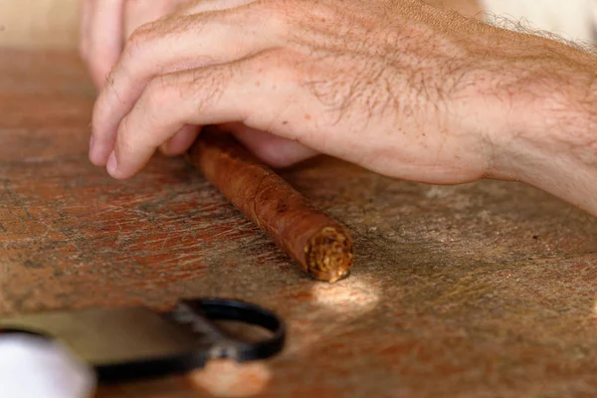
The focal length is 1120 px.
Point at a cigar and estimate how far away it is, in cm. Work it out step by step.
Pixel: (275, 206)
Endpoints: (197, 140), (348, 272)
Size in pixels = √((348 − 197)² + (272 − 140)²) = 201 px
Physical size ≈ 7.5 cm
Depth = focal length × physical size / size in pixels = 1120 × 7.5 / 201 = 41.8 cm
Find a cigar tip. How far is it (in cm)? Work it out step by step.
Pixel: (329, 255)
Endpoints: (325, 281), (333, 227)
Size in pixels = √((333 − 325)² + (281 − 227)²) = 55 px
Physical size ≈ 1.9 cm
Depth = focal length × physical size / size in pixels = 1120 × 1.9 / 55 = 38.7 cm
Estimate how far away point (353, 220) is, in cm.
45.7
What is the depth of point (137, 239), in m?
0.423
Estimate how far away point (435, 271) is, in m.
0.406
